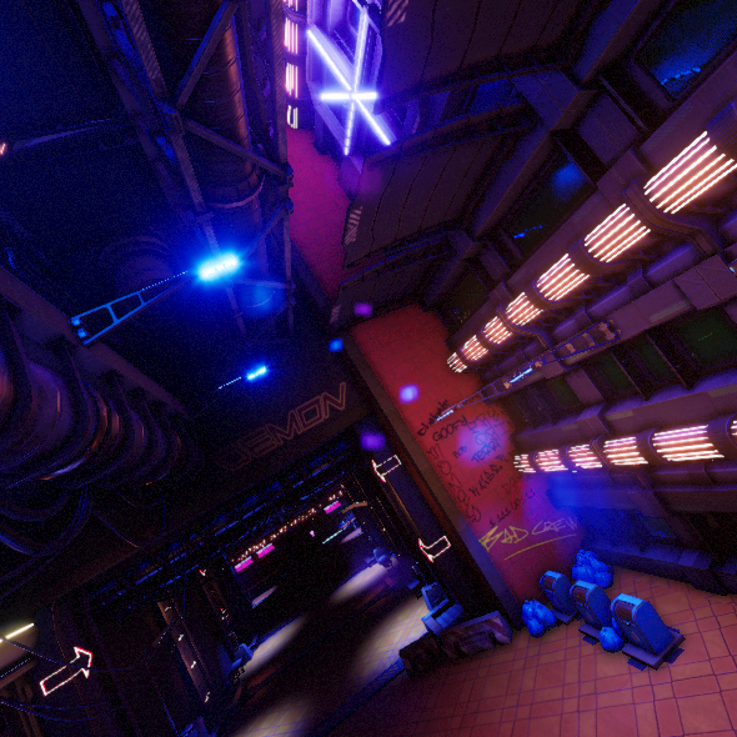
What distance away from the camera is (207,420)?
16367 mm

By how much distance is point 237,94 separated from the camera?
6.83m

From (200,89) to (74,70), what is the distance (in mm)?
5718

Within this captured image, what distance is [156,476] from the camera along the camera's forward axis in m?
11.0

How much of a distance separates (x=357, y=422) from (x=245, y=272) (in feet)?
27.4

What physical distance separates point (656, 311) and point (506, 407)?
837 cm

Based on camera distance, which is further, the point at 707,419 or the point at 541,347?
the point at 541,347

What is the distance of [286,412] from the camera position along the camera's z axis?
55.4 ft

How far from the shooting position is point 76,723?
13.0 metres

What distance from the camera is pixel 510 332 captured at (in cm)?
1249

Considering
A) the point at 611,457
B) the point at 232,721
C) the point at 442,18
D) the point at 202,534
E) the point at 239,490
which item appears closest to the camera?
the point at 442,18

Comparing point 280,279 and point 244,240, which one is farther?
point 280,279

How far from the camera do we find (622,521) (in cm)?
1300

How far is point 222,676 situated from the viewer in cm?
2587

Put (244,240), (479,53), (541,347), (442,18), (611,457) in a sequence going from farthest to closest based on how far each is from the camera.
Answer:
(541,347), (611,457), (244,240), (479,53), (442,18)

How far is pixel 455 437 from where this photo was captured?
51.6 ft

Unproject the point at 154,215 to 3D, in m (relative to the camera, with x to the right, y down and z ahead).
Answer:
(-7.66, -5.47, 14.24)

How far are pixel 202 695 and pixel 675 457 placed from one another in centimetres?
2552

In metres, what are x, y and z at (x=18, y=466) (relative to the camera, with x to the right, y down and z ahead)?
(-5.32, 1.49, 6.06)

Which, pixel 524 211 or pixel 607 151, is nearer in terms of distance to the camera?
pixel 607 151

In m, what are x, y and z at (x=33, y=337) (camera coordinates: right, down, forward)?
(-5.40, -0.49, 6.41)

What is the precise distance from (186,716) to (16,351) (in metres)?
22.6

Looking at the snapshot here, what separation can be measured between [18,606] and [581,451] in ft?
62.2
